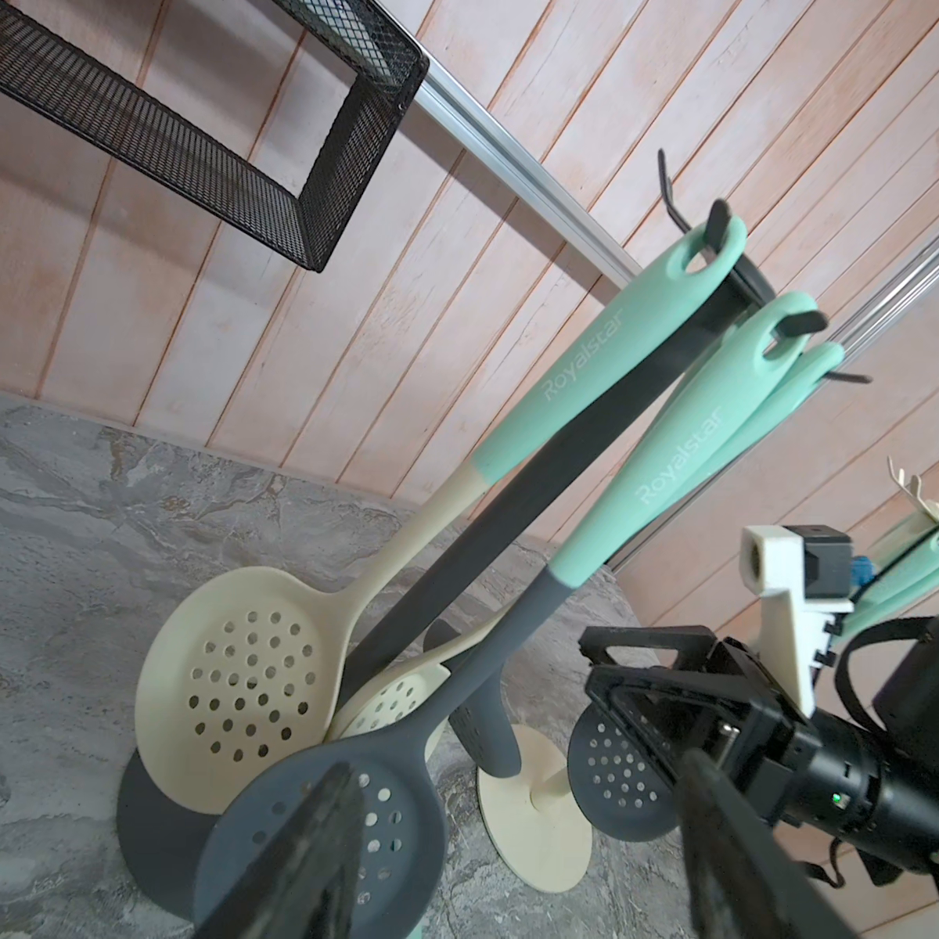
Input: Is the gripper pointing at the mint-green handle @ (663, 295) tightly enough, meaning within 4 cm?
Output: No.
Input: fingertips to the mint-green handle @ (663, 295), forward component along the gripper's axis only (cm)? Number only.
Output: 10.1
Input: is the teal handle @ (731, 386) more right than the gripper fingers
Output: Yes.
